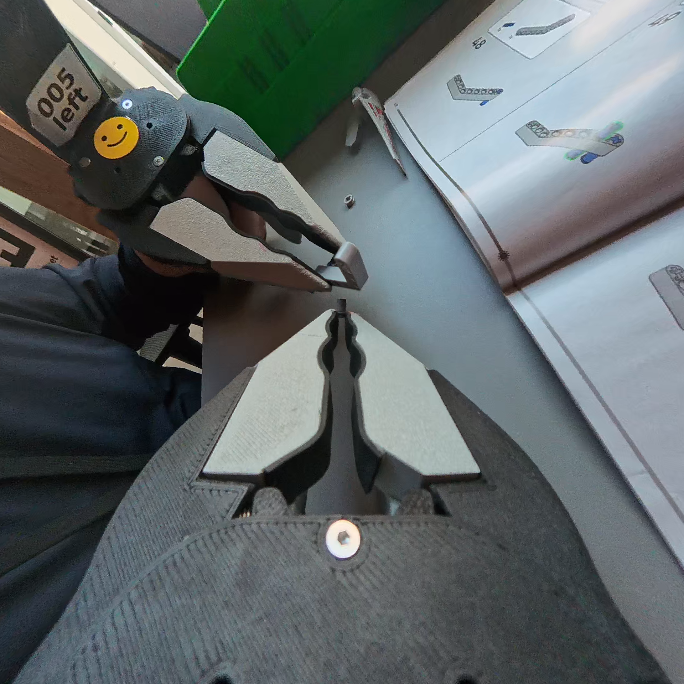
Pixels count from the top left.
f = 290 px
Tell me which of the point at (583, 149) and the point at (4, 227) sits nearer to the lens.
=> The point at (583, 149)
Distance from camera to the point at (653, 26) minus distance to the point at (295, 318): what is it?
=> -10 centimetres
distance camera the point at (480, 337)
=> 13 centimetres
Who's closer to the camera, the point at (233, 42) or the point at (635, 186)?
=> The point at (635, 186)
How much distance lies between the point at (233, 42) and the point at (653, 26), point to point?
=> 24 centimetres
